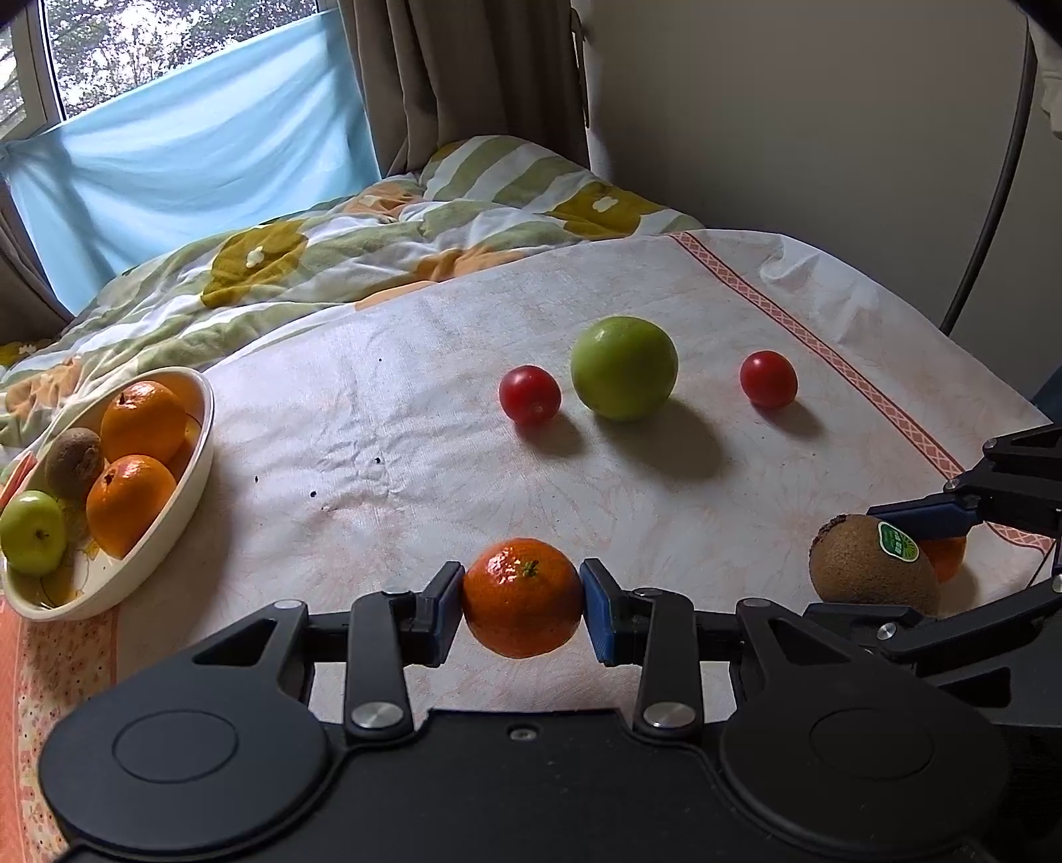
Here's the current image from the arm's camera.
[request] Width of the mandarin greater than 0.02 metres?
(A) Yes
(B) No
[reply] A
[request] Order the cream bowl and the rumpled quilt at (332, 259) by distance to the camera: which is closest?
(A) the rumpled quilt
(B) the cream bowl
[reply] B
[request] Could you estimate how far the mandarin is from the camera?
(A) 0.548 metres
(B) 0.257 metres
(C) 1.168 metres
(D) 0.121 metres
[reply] D
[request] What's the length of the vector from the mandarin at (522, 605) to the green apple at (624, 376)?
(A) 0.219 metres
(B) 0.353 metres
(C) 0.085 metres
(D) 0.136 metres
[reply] D
